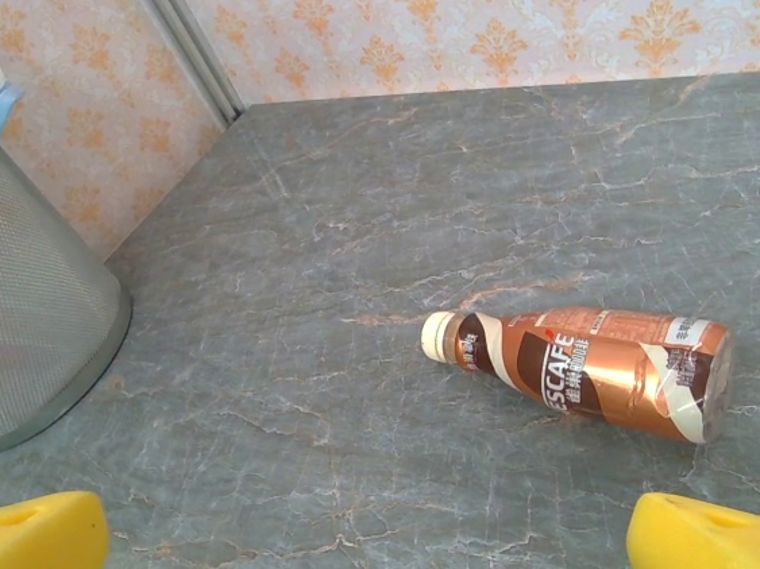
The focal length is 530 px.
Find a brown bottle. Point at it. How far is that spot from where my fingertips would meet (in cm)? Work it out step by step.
Where the fingertips would meet: pixel (367, 517), depth ~ 9.3 cm
Brown bottle: pixel (590, 371), depth ~ 25.2 cm
Forward = object depth - fingertip depth = 25.2 - 9.3 = 15.9 cm
Right of the fingertips ~ 10.7 cm
Down from the fingertips ~ -1.0 cm
Straight-line distance = sqrt(forward**2 + right**2 + down**2) = sqrt(15.9**2 + 10.7**2 + (-1.0)**2) = 19.2 cm
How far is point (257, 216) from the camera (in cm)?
55.2
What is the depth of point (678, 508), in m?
0.08
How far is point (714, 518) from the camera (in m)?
0.08
